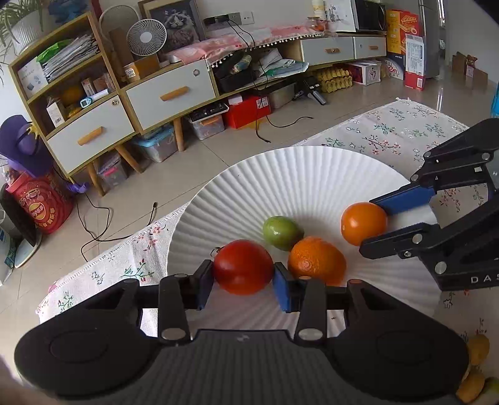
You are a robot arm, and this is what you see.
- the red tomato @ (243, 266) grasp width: 0.04 m
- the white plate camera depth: 0.21 m
